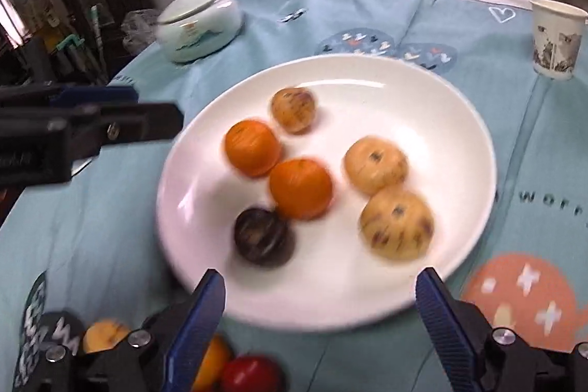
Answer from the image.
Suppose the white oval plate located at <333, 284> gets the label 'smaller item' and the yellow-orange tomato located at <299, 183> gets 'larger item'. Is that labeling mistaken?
yes

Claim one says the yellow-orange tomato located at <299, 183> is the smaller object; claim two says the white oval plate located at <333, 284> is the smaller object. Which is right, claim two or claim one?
claim one

